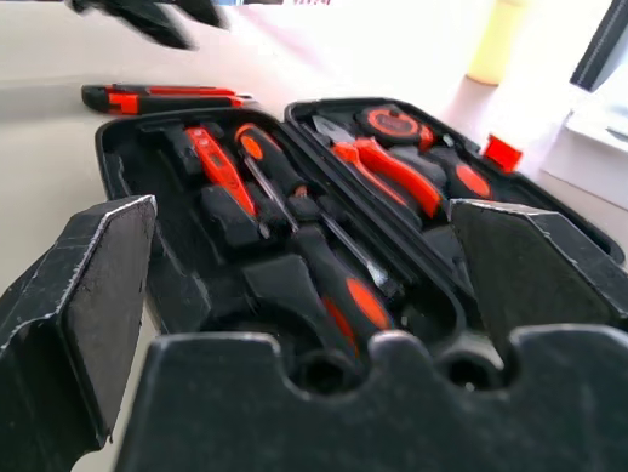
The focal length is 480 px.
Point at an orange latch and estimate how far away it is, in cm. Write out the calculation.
Location: (502, 152)
Endpoints: (486, 146), (517, 164)
Size in the image = √((517 − 486)² + (164 − 146)²) = 36 px
True size ≈ 2.8 cm
Distance = focal length × true size / size in the image = 480 × 2.8 / 36 = 37.3 cm
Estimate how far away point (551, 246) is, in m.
0.069
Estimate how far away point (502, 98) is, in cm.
64.0
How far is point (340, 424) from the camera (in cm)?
4.5
